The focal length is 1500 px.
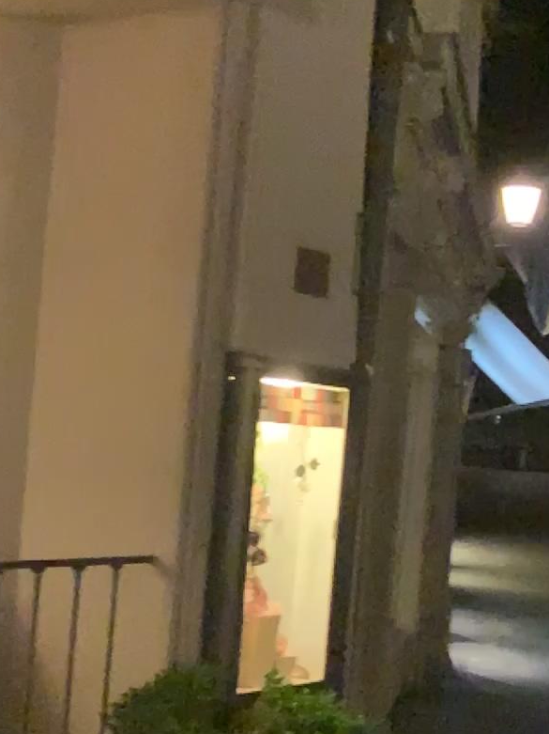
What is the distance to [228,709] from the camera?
3956mm

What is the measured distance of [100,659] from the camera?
4344 mm

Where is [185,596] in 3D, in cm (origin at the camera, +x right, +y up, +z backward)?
(-25, -66, -433)

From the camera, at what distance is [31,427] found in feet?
15.4

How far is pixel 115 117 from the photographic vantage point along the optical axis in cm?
451

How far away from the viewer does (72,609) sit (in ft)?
14.3

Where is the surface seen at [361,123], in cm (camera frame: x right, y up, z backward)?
(28, 77, -474)

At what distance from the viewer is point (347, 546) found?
476cm

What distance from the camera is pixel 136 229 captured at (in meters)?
4.44

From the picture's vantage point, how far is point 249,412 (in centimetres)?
437

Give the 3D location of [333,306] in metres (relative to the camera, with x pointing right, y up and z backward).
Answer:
(0.18, 0.19, -4.64)

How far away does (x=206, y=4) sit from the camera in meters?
4.35
